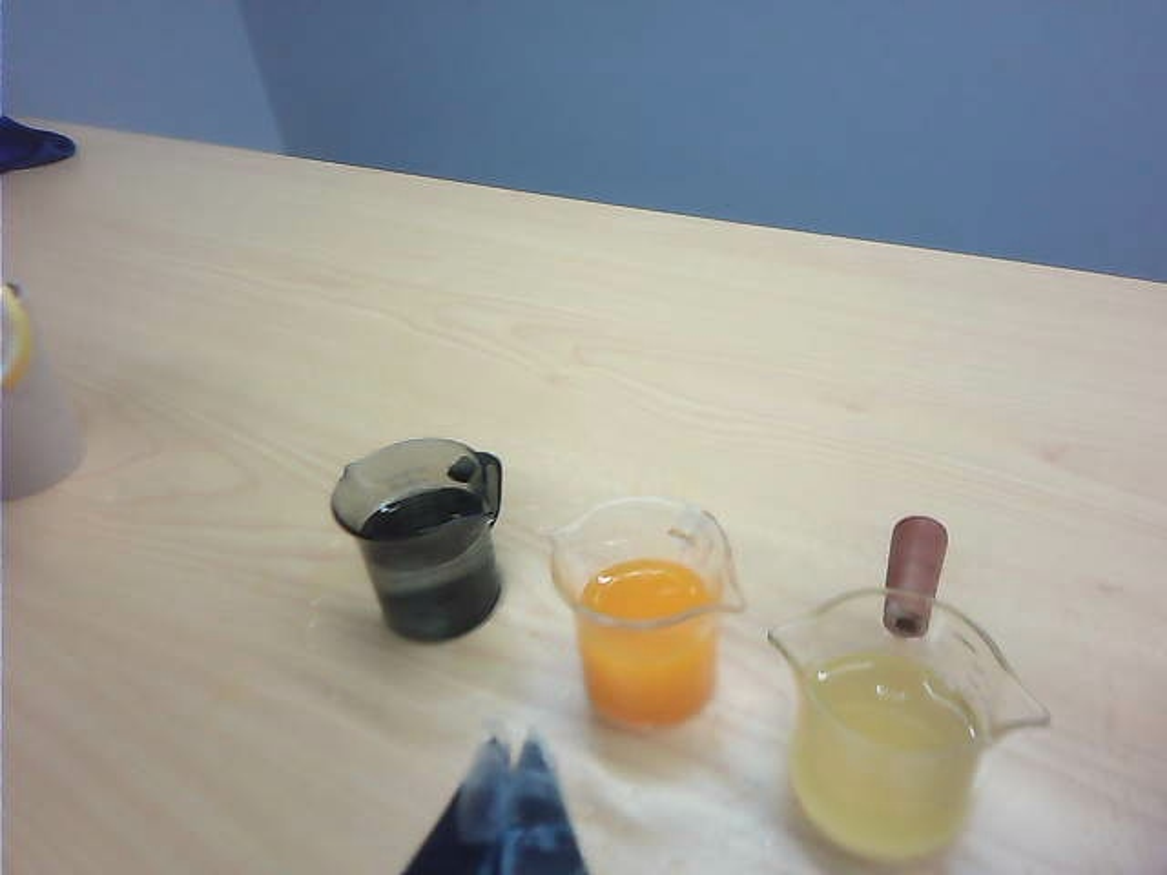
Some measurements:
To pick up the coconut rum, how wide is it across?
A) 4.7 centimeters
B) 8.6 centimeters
A) 4.7 centimeters
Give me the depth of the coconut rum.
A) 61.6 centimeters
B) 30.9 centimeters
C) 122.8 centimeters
B) 30.9 centimeters
